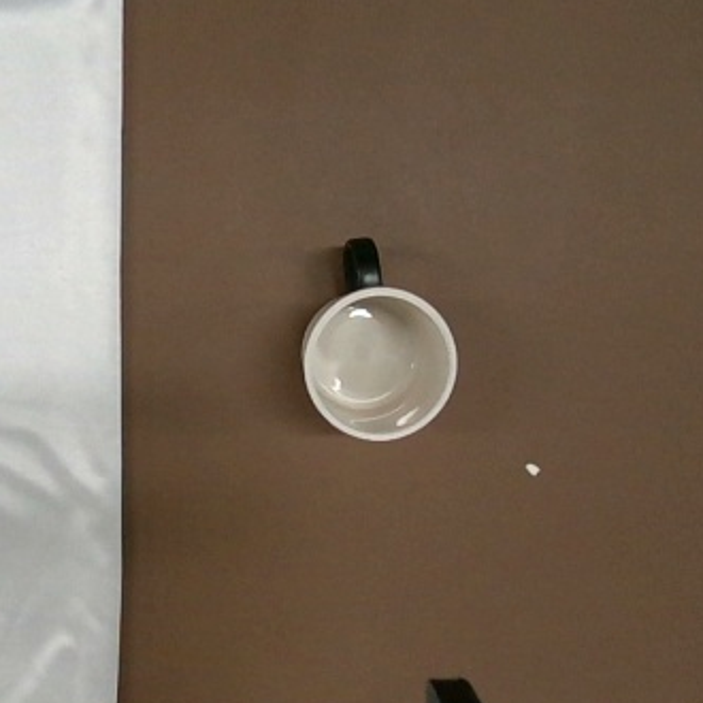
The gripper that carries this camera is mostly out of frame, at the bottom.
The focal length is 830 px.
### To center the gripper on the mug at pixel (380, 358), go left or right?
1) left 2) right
2) right

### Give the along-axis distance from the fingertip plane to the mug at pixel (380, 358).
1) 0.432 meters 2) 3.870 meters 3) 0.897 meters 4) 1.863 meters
1) 0.432 meters

